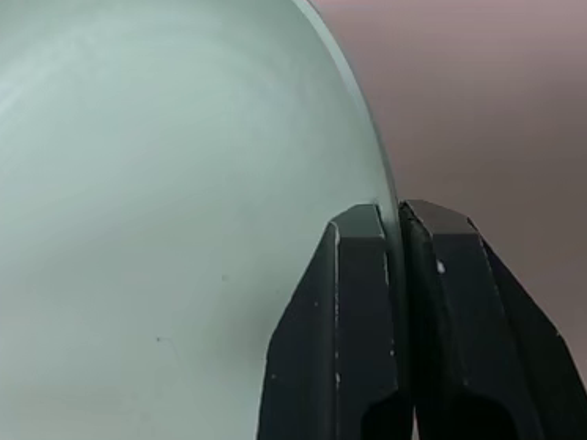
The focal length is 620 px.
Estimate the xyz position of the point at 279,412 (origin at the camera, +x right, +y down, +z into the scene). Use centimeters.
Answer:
(-0.1, 1.9, 6.4)

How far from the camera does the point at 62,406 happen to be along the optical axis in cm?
15.0

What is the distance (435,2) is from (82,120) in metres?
0.145

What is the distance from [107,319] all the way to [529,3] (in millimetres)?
183

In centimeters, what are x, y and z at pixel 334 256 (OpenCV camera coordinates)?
(0.5, 0.5, 8.0)

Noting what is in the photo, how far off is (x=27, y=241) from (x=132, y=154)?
4.5 cm

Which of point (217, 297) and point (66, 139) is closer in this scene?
point (217, 297)

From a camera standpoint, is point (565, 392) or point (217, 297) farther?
point (217, 297)

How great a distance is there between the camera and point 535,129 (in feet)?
0.660

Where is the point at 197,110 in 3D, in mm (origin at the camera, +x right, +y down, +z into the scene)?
(-23, -26, 147)

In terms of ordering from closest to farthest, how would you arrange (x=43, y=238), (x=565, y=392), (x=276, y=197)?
(x=565, y=392)
(x=276, y=197)
(x=43, y=238)

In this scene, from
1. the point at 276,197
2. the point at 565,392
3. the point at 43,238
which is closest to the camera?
the point at 565,392

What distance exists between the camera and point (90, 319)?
0.497 feet

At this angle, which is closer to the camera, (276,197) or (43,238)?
(276,197)

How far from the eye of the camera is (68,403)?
14.9 cm

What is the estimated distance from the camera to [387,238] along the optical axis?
8.8cm

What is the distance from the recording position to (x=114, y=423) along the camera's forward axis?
0.139 m

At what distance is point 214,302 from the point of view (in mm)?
131

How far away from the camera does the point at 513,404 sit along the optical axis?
6.4 cm

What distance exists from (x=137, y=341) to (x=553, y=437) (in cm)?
9.8

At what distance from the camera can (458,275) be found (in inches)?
2.95

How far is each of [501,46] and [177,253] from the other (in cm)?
14.7
